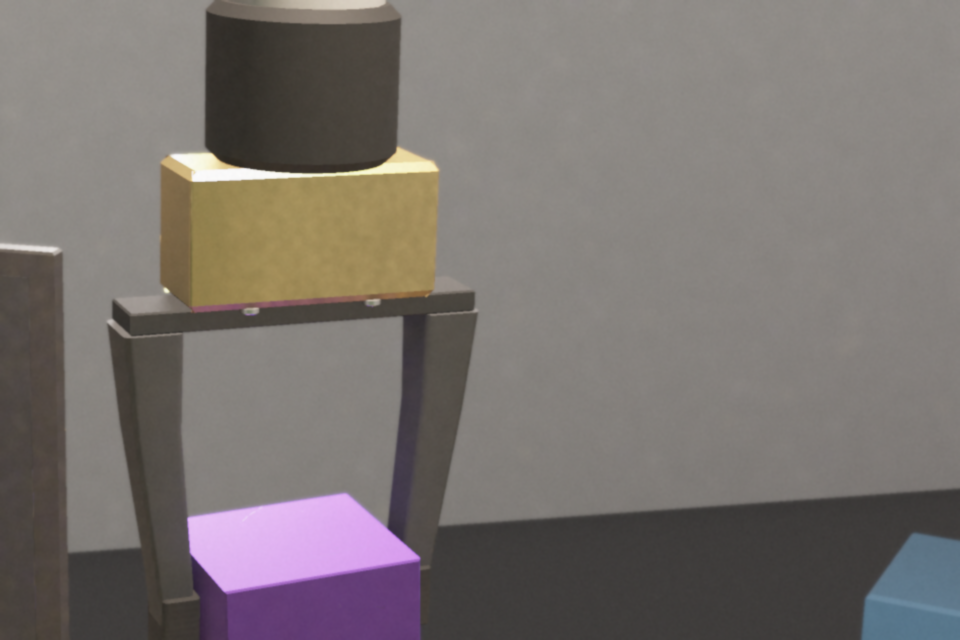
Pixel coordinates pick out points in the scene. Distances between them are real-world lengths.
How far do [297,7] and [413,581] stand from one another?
156mm

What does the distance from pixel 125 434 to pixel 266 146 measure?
8.7cm

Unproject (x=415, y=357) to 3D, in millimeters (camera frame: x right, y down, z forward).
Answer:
(-18, 10, 555)

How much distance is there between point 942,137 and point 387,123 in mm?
4083

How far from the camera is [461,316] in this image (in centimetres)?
55.0

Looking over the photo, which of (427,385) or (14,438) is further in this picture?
(14,438)

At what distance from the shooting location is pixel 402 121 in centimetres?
408.2

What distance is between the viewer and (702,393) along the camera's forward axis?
4.437 metres

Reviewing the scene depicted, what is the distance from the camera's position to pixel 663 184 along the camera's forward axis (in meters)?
4.283

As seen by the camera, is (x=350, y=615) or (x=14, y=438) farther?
(x=14, y=438)

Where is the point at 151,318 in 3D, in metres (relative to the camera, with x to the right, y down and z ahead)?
(-0.083, 0.000, 0.513)

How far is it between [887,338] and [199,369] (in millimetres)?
1549

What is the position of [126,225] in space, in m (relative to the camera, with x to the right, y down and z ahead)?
(-0.694, -0.186, 3.972)

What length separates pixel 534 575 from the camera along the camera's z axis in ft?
13.377

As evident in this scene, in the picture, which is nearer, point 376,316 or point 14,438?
point 376,316

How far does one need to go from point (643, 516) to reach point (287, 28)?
399.2cm

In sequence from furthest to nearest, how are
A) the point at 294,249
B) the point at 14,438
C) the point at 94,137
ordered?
the point at 94,137, the point at 14,438, the point at 294,249

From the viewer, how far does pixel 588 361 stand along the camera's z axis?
4.337 metres

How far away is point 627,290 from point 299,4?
384.0cm

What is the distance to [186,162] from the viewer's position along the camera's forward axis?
0.516m

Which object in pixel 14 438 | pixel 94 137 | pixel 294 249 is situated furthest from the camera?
pixel 94 137

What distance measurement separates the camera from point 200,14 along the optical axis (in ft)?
12.827

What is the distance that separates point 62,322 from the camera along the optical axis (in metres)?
0.681
